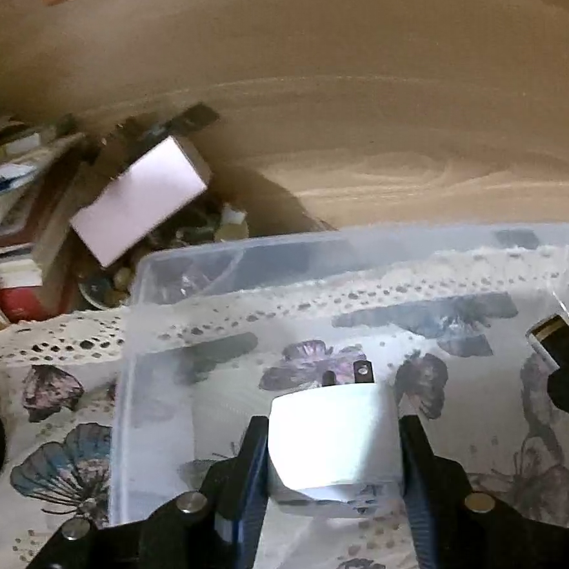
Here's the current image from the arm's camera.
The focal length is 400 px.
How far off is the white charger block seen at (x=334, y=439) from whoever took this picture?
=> 9.7 centimetres
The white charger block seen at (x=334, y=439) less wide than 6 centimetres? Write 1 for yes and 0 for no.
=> 1
